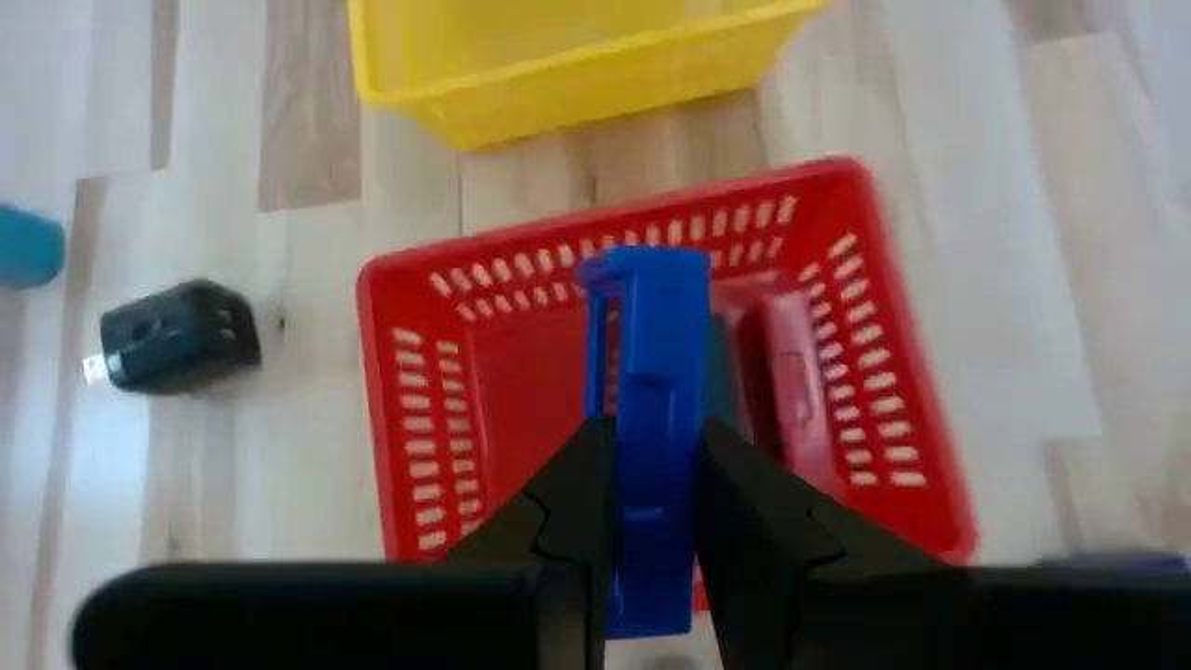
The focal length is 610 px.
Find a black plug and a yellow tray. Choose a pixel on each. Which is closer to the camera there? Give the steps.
Black plug: at (179, 341), depth ≈ 21.2 cm
Yellow tray: at (503, 71), depth ≈ 18.9 cm
Compare the depths: 18.9 < 21.2
Closer to the camera: yellow tray
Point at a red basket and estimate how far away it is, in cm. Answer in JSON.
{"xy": [473, 326], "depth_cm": 22.8}
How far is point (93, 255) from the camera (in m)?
0.259
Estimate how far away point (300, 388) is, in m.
0.237
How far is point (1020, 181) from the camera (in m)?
0.220
